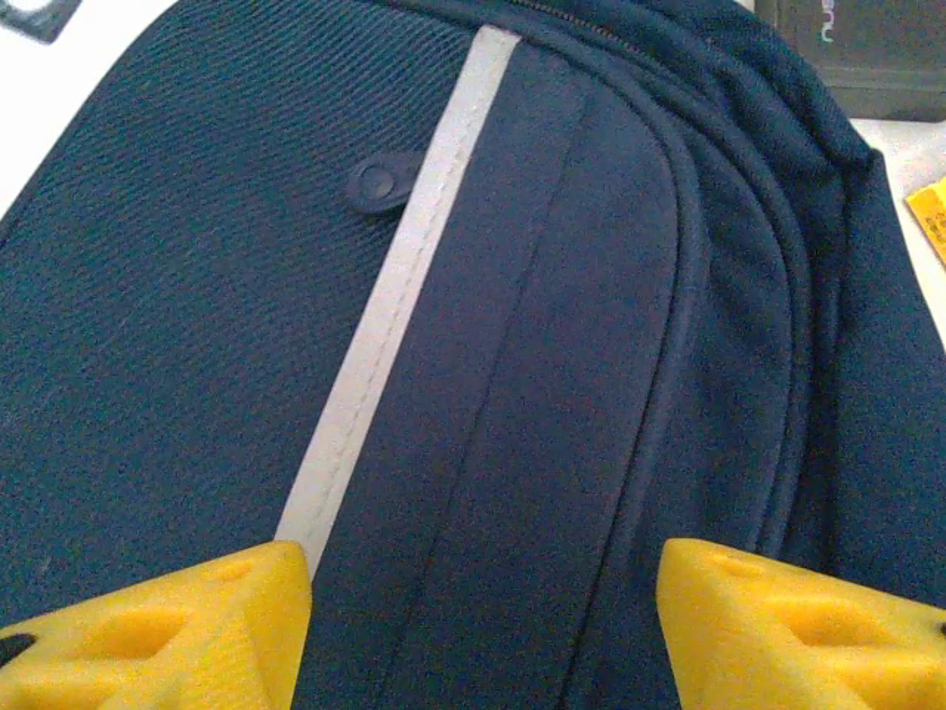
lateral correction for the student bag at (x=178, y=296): left
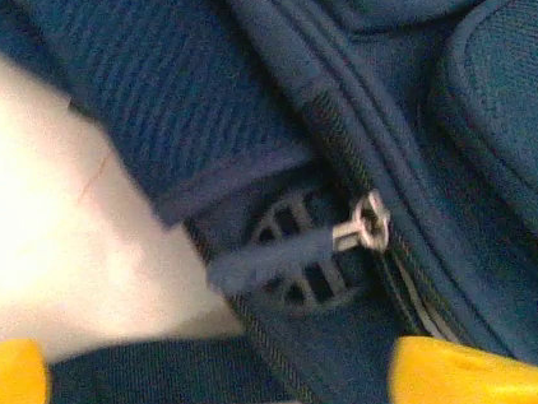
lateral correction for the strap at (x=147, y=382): left
